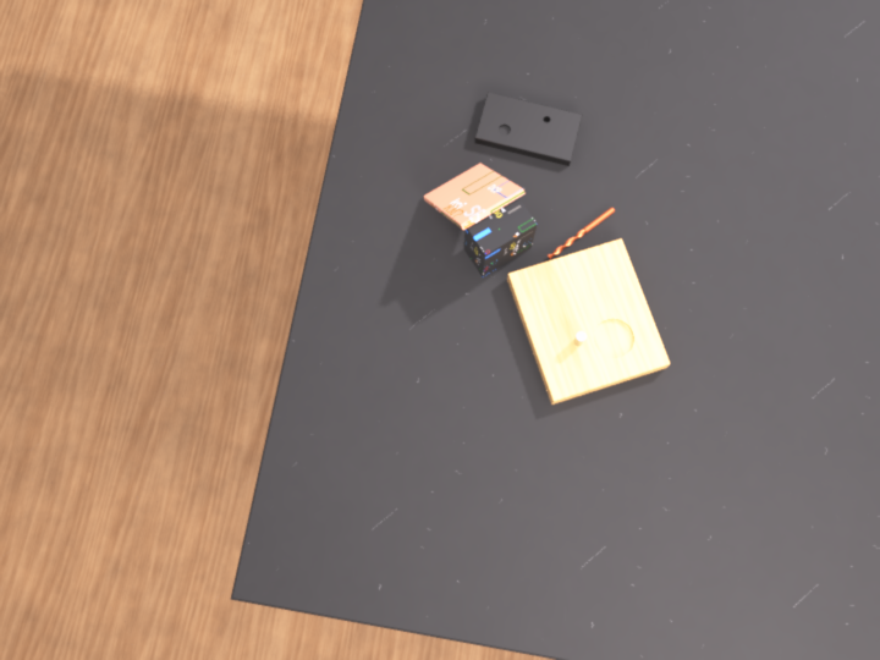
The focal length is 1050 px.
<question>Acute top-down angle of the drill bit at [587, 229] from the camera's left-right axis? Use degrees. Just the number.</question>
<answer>38</answer>
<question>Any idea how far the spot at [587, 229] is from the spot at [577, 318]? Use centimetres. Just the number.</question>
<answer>9</answer>
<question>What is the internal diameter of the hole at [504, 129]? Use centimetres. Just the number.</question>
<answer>1</answer>
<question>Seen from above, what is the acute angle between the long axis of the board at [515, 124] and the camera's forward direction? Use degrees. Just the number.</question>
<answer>76</answer>
